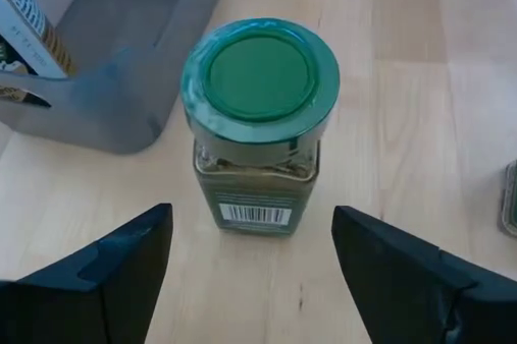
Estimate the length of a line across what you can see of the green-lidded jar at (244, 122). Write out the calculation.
Actual size ≈ 3.6 cm
Endpoints: (185, 107), (319, 141)
Size in the image = √((319 - 185)² + (141 - 107)²) = 138 px
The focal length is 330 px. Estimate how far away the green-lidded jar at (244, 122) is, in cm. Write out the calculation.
Depth = focal length × actual size / size in the image = 330 × 3.6 / 138 = 8.6 cm
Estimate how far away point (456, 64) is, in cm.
21.4
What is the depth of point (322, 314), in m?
0.16
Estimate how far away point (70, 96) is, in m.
0.14
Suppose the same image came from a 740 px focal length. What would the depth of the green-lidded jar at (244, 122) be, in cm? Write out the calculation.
Depth = focal length × actual size / size in the image = 740 × 3.6 / 138 = 19.3 cm
